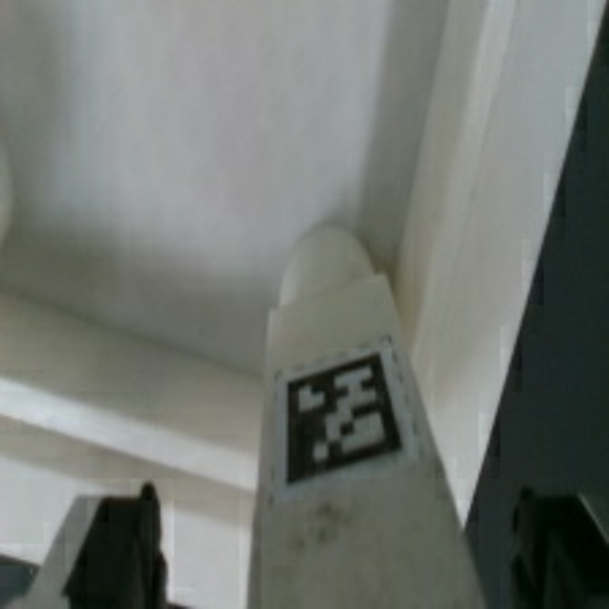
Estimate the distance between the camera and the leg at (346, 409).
~0.085 m.
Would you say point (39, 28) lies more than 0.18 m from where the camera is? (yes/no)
No.
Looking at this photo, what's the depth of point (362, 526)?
~0.068 m.
